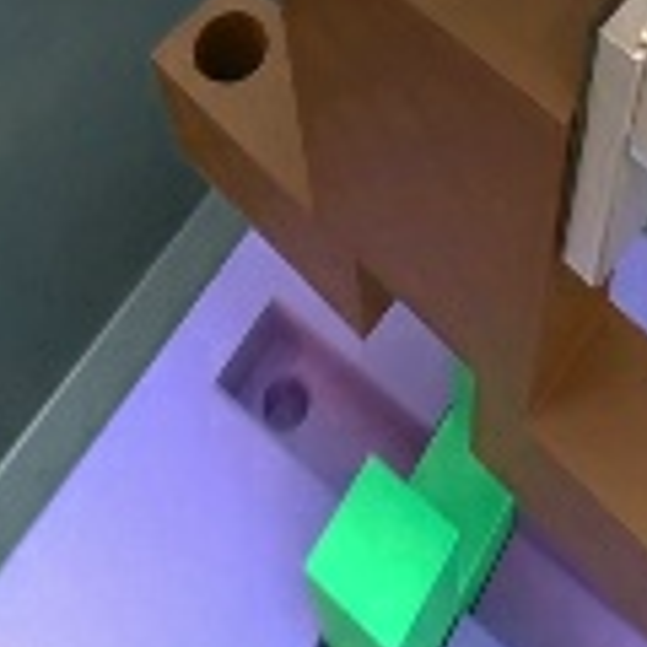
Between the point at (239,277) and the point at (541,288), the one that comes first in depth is the point at (541,288).
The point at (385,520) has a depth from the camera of 8.9 inches.
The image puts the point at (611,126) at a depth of 4.3 inches.
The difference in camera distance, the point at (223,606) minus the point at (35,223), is -2.9 inches.
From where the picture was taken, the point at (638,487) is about 6.4 inches away.
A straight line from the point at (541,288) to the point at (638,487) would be 1.8 inches long.
